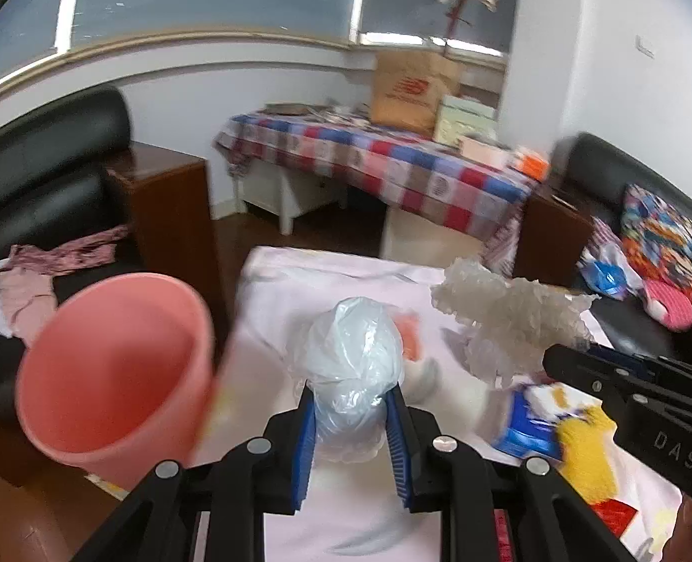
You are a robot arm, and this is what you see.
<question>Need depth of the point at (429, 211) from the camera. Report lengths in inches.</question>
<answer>I'd say 34.7 inches.</answer>
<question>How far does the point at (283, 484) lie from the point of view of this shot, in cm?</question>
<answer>The point at (283, 484) sits about 6.2 centimetres away.</answer>
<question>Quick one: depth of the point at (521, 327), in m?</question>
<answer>The depth is 0.134 metres.</answer>
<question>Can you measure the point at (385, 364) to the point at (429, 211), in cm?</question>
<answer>Roughly 84.1 centimetres.</answer>
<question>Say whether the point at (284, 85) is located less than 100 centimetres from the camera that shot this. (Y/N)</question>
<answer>N</answer>
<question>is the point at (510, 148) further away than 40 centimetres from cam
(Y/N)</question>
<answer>Y</answer>
